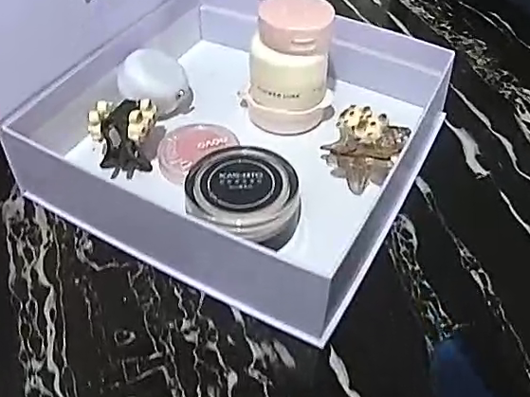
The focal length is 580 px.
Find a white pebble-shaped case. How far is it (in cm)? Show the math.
Location: (152, 81)
Endpoints: (121, 64), (191, 101)
Size in the image = sqrt((191 - 121)^2 + (101 - 64)^2) = 79 px
True size ≈ 5.7 cm
Depth = focal length * true size / size in the image = 580 * 5.7 / 79 = 41.8 cm
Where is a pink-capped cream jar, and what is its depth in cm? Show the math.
Location: (290, 62)
Endpoints: (249, 61), (329, 65)
Size in the image = sqrt((329 - 249)^2 + (65 - 61)^2) = 80 px
True size ≈ 5.3 cm
Depth = focal length * true size / size in the image = 580 * 5.3 / 80 = 38.4 cm
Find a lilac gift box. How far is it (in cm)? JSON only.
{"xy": [403, 87], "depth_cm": 42.6}
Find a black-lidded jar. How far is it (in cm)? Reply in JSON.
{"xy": [244, 189], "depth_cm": 33.2}
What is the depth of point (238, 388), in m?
0.28
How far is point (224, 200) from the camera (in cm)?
32.7
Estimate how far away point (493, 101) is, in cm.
43.2
